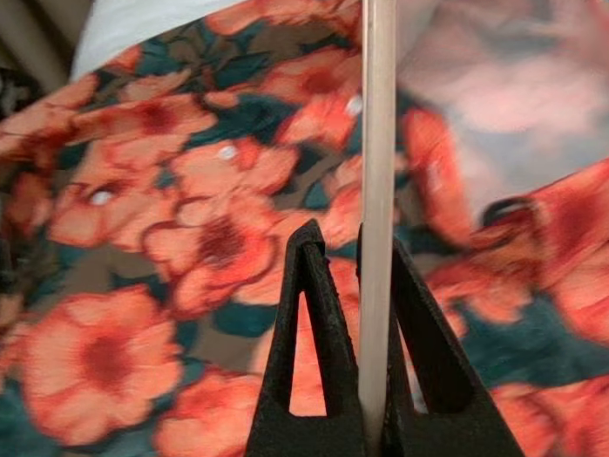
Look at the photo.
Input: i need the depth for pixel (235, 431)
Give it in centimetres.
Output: 29.2 centimetres
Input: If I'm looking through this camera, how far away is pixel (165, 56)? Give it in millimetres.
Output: 549 millimetres
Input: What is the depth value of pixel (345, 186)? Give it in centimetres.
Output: 38.5 centimetres
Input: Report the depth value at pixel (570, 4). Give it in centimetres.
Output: 41.6 centimetres
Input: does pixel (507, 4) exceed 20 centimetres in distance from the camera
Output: Yes
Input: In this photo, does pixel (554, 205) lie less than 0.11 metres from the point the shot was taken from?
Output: No
